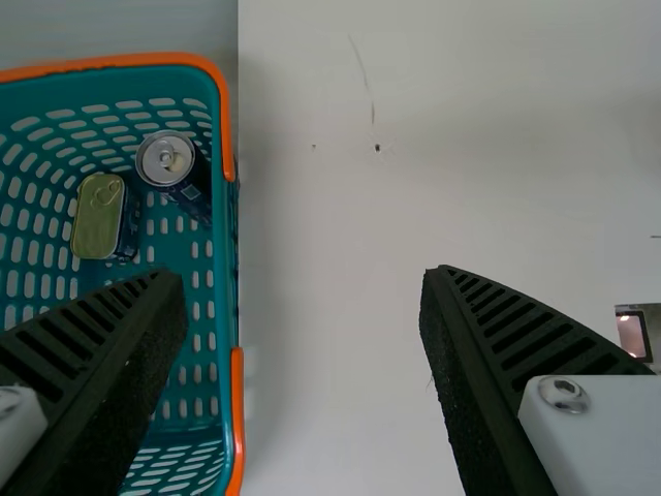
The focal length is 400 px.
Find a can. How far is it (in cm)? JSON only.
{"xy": [104, 235], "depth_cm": 45.3}
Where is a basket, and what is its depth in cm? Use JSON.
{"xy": [76, 119], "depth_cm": 40.0}
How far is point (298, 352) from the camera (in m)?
0.334
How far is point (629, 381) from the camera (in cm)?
6.9
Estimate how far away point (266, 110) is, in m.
0.379
